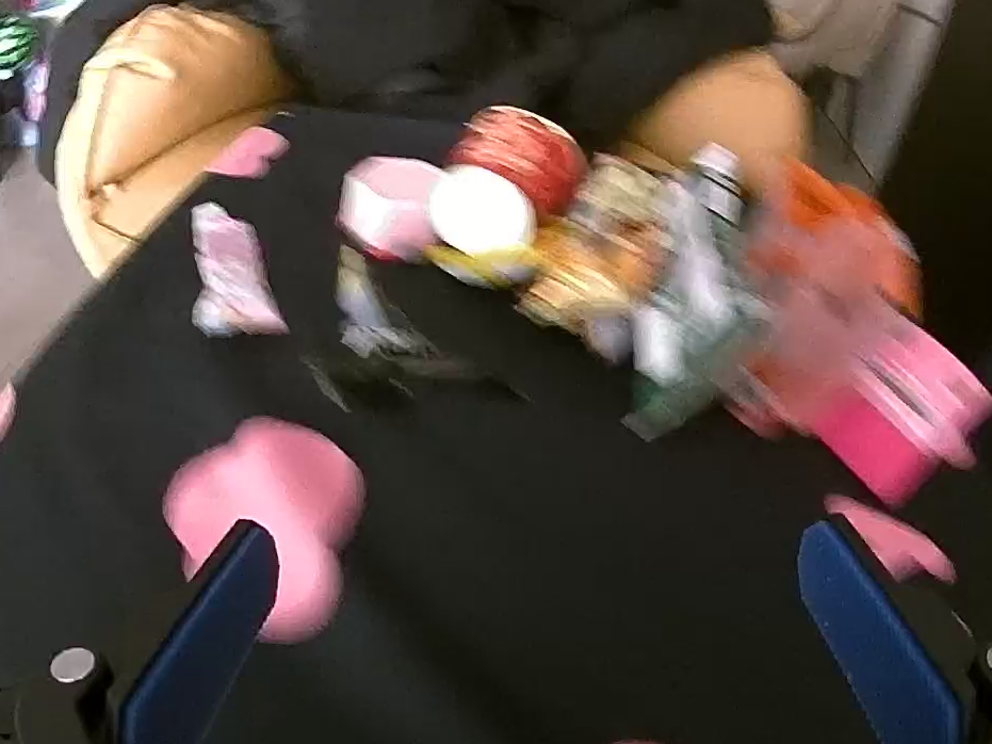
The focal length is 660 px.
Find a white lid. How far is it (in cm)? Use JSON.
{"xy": [482, 208], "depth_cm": 31.8}
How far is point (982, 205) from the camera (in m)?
0.58
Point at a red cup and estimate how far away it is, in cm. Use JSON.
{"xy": [516, 161], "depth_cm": 31.8}
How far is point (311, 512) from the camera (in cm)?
21.4
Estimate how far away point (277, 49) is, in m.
0.56
